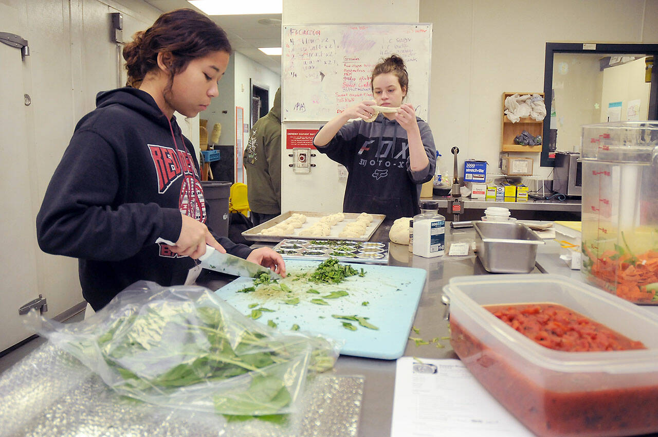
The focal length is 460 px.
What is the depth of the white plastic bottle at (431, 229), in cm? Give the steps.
Opposite edges: (429, 201), (428, 258)
Actual span ≈ 23.8 cm
Span in pixels = √((429 - 428)² + (258 - 201)²) = 57 px
Distance from the camera = focal length · actual span / span in pixels = 460 · 23.8 / 57 = 192.1 cm
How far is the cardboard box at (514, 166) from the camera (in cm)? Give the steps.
Opposite edges: (500, 164), (533, 168)
Actual span ≈ 32.7 cm
Span in pixels = √((533 - 500)² + (168 - 164)²) = 33 px
Distance from the camera = focal length · actual span / span in pixels = 460 · 32.7 / 33 = 455.8 cm
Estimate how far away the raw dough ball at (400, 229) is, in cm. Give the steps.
Opposite edges: (402, 217), (401, 244)
Actual span ≈ 12.8 cm
Span in pixels = √((402 - 401)² + (244 - 217)²) = 27 px
Distance from the camera = focal length · actual span / span in pixels = 460 · 12.8 / 27 = 218.1 cm
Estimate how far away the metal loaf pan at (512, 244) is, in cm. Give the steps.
Opposite edges: (475, 242), (543, 242)
Actual span ≈ 23.8 cm
Span in pixels = 543 - 475 = 68 px
Distance from the camera = focal length · actual span / span in pixels = 460 · 23.8 / 68 = 161.0 cm
